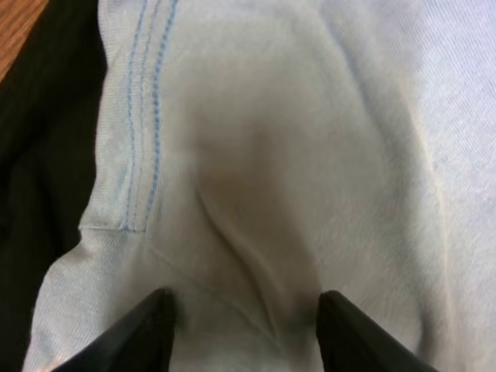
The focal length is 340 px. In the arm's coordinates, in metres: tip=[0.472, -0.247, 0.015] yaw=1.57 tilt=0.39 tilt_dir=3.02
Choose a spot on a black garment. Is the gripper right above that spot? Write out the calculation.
Black garment: pixel (5, 211)
Going straight down, the gripper lands at: (243, 301)
Gap right in the picture ≈ -0.073 m
Gap up in the picture ≈ 0.026 m
Picture right, in the arm's axes = (cos(yaw), sin(yaw)) = (cos(1.57), sin(1.57)) = (0.001, 1.000)
Picture up, in the arm's axes = (-sin(yaw), cos(yaw)) = (-1.000, 0.001)
Move = gap right * picture right + gap up * picture up = -0.073 * (0.001, 1.000) + 0.026 * (-1.000, 0.001) = (-0.026, -0.073) m
New position = tip + move = (0.472, -0.247) + (-0.026, -0.073) = (0.446, -0.320) m
Length of the move = sqrt((-0.026)^2 + (-0.073)^2) = 0.077 m
Lined up (within 0.02 m)? 0.077 >= 0.02, so no
